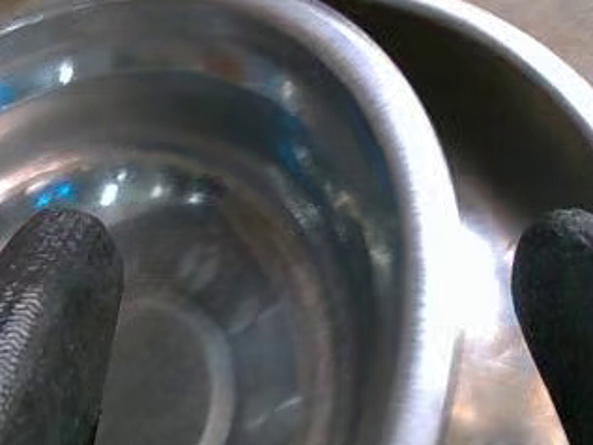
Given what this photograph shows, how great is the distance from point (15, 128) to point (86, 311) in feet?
0.33

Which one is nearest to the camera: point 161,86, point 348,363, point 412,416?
point 412,416

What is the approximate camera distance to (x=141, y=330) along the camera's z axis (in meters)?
0.16

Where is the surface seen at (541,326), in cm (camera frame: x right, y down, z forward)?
(3.0, 1.3, 9.8)

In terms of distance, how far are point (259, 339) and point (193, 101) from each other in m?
0.05

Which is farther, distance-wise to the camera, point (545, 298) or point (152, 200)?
point (152, 200)

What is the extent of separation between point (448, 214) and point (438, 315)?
0.050 ft

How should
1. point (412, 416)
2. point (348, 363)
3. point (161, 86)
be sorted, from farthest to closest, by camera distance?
point (161, 86)
point (348, 363)
point (412, 416)

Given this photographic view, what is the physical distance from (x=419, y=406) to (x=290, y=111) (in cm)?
6.8

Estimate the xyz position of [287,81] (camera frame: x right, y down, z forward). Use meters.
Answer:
(-0.002, -0.026, 0.137)

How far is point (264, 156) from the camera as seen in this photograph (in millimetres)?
150

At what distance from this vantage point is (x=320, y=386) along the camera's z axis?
13.7 centimetres

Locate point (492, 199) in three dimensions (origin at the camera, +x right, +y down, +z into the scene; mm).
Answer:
(39, -5, 151)

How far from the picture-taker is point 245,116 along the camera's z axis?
149mm

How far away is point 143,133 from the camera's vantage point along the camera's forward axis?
0.539 ft

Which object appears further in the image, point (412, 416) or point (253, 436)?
point (253, 436)

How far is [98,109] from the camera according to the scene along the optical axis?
165mm

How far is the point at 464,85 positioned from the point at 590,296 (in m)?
0.08

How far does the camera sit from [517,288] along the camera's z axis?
0.10 metres

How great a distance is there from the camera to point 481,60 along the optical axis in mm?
148

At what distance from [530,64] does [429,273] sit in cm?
6.1

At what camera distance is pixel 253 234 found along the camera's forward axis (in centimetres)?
15.7

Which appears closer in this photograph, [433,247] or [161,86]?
[433,247]
